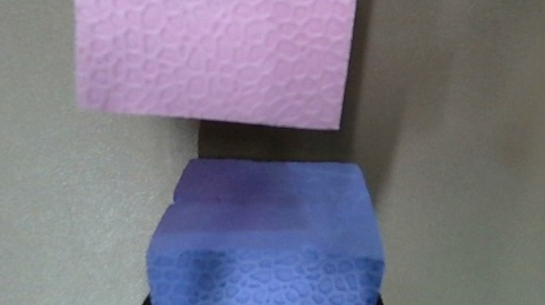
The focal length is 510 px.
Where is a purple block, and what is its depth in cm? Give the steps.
Position in the image: (265, 255)
Edge pixels: (152, 293), (378, 293)
Size in pixels = 378 − 152 = 226 px
Physical size ≈ 5.5 cm
Distance = focal length × physical size / size in pixels = 510 × 5.5 / 226 = 12.4 cm
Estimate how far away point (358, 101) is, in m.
0.184
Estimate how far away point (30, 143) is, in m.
0.175
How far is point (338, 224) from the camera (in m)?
0.131
